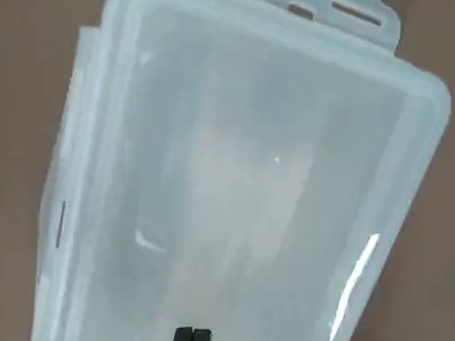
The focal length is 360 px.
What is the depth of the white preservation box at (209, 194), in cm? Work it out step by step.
True size ≈ 30.0 cm
Edges: (44, 194), (414, 194)
Size in pixels = 414 - 44 = 370 px
Depth = focal length · true size / size in pixels = 360 · 30.0 / 370 = 29.2 cm
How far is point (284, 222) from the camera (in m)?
0.285
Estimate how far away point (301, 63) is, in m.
0.252
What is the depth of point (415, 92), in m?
0.267
